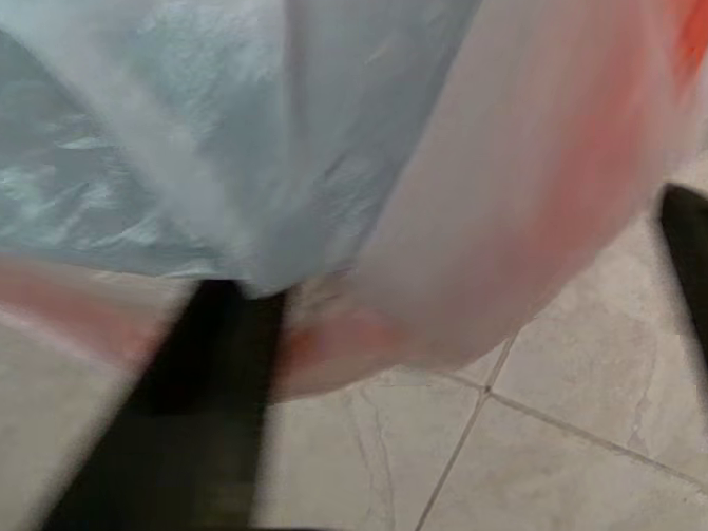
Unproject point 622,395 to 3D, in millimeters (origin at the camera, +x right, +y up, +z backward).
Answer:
(150, -73, -370)

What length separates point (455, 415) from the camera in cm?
38.4

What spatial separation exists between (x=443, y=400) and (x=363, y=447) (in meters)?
0.053

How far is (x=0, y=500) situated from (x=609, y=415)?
1.167 feet

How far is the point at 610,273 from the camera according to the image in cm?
35.7

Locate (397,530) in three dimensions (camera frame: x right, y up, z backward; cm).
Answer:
(2.6, -15.4, -40.3)

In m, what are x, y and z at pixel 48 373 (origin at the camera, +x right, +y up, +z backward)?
(-0.170, -0.059, -0.401)

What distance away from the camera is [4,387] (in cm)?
40.4

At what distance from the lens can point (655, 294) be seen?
35.7 centimetres

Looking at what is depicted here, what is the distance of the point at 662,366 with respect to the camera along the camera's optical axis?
14.33 inches

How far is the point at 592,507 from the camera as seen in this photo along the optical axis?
387 millimetres

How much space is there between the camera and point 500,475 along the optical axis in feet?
1.276

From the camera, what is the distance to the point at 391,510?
40.0 centimetres

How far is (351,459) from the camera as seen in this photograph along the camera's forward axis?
1.299ft
